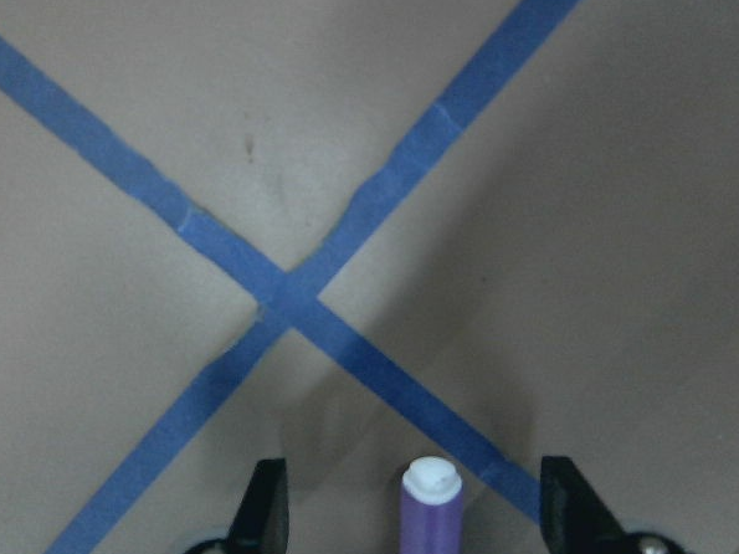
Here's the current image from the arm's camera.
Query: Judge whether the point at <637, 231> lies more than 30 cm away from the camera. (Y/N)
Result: N
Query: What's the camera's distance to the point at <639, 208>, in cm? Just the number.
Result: 13.9
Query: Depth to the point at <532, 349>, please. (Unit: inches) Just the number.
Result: 5.9
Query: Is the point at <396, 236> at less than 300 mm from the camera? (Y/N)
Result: Y
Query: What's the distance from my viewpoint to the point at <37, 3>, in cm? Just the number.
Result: 12.9
